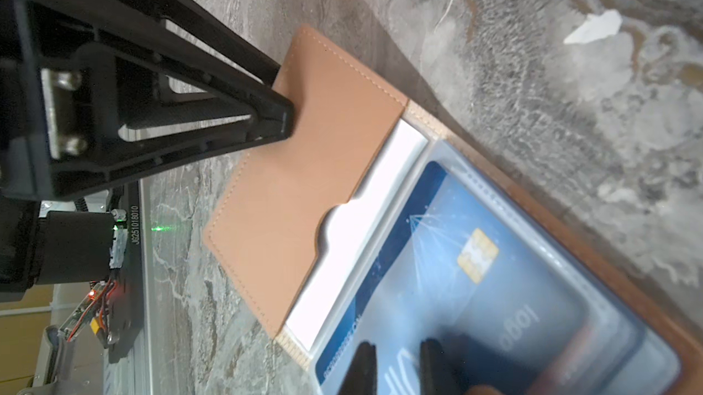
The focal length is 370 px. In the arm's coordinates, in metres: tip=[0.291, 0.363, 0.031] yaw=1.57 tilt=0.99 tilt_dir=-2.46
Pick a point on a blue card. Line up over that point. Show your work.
Blue card: at (467, 225)
Where the gripper would land: (419, 353)
Offset right in the image ≈ 0.017 m
Offset up in the image ≈ 0.031 m
Image right, in the arm's axes = (cos(yaw), sin(yaw)) = (cos(1.57), sin(1.57)) = (0.001, 1.000)
Image up, in the arm's axes = (-sin(yaw), cos(yaw)) = (-1.000, 0.001)
Move = offset right · image right + offset up · image up = 0.017 · (0.001, 1.000) + 0.031 · (-1.000, 0.001) = (-0.031, 0.017) m
Goal = tip + move = (0.291, 0.363) + (-0.031, 0.017) = (0.260, 0.380) m
Distance to move = √((-0.031)² + 0.017²) = 0.035 m
Lined up already (within 0.02 m)? 0.035 ≥ 0.02, so no
